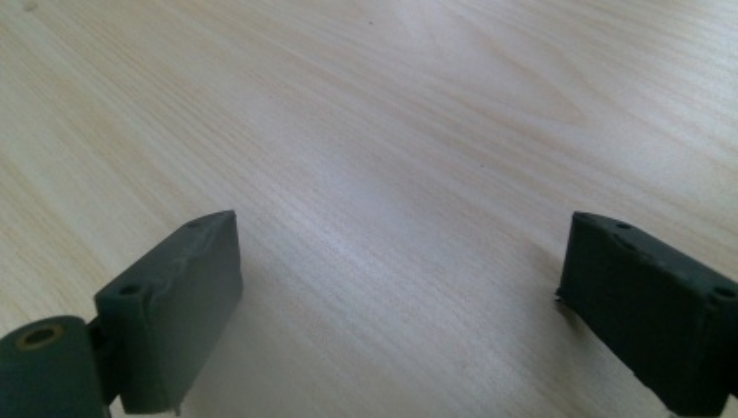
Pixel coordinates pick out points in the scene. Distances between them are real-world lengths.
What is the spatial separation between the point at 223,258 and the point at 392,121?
3.31 inches

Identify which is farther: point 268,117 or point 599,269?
point 268,117

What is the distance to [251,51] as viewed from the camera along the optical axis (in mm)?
155

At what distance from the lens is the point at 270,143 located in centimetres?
13.3

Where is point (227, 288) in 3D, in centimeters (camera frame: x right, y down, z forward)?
(-3.2, 1.8, 8.6)

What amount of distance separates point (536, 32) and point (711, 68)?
7.8 centimetres

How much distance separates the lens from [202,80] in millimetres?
146

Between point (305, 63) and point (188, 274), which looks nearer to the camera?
point (188, 274)

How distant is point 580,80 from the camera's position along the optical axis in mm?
161

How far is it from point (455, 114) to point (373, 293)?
0.078 m

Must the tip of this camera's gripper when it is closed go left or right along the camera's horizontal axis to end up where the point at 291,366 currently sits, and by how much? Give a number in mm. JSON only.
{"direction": "left", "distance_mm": 29}

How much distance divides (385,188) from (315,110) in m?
0.042

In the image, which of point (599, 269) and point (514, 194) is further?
point (514, 194)

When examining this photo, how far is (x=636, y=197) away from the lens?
0.436ft

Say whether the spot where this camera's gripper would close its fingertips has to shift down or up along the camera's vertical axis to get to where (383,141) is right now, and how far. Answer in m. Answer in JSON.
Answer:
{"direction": "up", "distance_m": 0.033}

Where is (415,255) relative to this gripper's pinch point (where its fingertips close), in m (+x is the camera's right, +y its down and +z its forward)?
(0.006, 0.006, 0.005)

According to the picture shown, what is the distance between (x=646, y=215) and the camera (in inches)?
5.10

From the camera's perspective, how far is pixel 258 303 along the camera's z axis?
10.7 centimetres

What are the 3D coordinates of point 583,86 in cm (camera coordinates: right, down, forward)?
(9.2, -5.3, 15.9)

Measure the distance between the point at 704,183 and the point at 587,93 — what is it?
54mm

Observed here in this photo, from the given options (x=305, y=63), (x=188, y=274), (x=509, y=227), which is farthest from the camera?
(x=305, y=63)

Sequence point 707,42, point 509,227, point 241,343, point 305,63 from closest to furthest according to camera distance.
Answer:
1. point 241,343
2. point 509,227
3. point 305,63
4. point 707,42

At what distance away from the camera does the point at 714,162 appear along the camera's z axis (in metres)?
0.143

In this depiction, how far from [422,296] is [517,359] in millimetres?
31

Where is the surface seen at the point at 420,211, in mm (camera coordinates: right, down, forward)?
(17, 1, 124)

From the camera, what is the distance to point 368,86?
15.1 centimetres

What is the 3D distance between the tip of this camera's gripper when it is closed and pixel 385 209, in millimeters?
15
